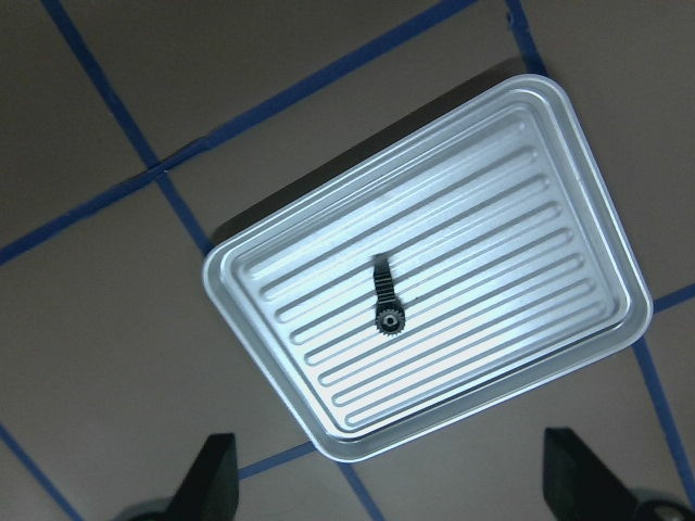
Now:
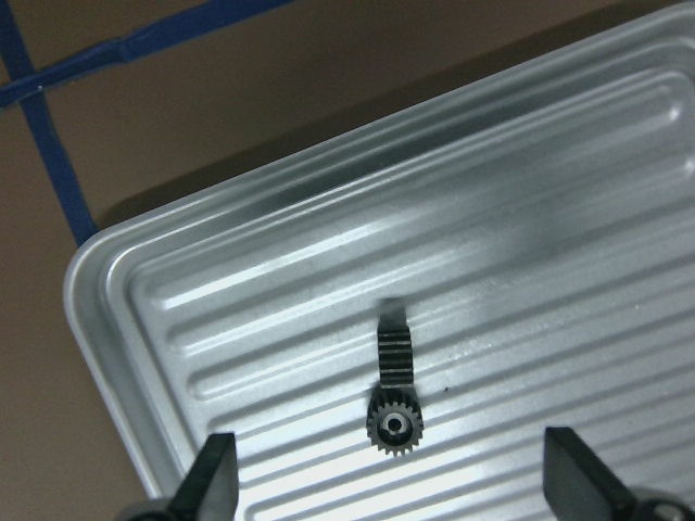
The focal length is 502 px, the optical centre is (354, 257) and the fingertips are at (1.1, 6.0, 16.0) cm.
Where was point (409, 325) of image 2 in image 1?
[390, 267]
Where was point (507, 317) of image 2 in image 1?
[444, 255]
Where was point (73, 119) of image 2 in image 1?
[186, 185]
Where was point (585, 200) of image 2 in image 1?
[478, 185]
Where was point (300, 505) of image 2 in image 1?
[346, 370]
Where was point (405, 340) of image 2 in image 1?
[387, 277]
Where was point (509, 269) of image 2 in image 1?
[441, 229]
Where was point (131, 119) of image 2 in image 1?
[219, 180]
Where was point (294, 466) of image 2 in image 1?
[340, 350]
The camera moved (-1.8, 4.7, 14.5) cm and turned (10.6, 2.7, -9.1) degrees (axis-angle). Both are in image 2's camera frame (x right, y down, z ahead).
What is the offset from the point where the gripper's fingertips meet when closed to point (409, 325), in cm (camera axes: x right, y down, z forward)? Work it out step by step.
Match in image 1: (390, 267)
Lens distortion: small
Without the rotation = (390, 267) rotated by (-10.6, -2.7, 9.1) degrees = (357, 365)
Parallax in x = 357 − 409 = -52 px
Pixels from centre = 357 − 354 = 3 px
Depth = (focal length × move right − pixels from centre × move ahead) / parallax = (502 × (-1.8) − 3 × 14.5) / (-52) = (-903.6 − 43.5) / (-52) = -947.1 / (-52) = 18.2 cm
Right of the camera = (x − centre x) × depth / focal length = (409 − 354) × 18.2 / 502 = 2.0 cm
Down from the camera = (y − centre y) × depth / focal length = (325 − 257) × 18.2 / 502 = 2.5 cm
From the fingertips = (right, down, depth) − fingertips = (2.0, 2.5, 18.2) − (1.1, 6.0, 16.0) = (0.9, -3.5, 2.2) cm
Would the fingertips close on that exact spot? no
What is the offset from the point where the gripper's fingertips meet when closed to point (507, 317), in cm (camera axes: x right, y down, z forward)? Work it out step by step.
Match in image 1: (444, 255)
Lens distortion: small
Without the rotation = (444, 255) rotated by (-10.6, -2.7, 9.1) degrees = (413, 361)
Parallax in x = 413 − 507 = -94 px
Pixels from centre = 413 − 354 = 59 px
Depth = (focal length × move right − pixels from centre × move ahead) / parallax = (502 × (-1.8) − 59 × 14.5) / (-94) = (-903.6 − 855.5) / (-94) = -1759.1 / (-94) = 18.7 cm
Right of the camera = (x − centre x) × depth / focal length = (507 − 354) × 18.7 / 502 = 5.7 cm
Down from the camera = (y − centre y) × depth / focal length = (317 − 257) × 18.7 / 502 = 2.2 cm
From the fingertips = (right, down, depth) − fingertips = (5.7, 2.2, 18.7) − (1.1, 6.0, 16.0) = (4.6, -3.8, 2.7) cm
Would the fingertips close on that exact spot? no
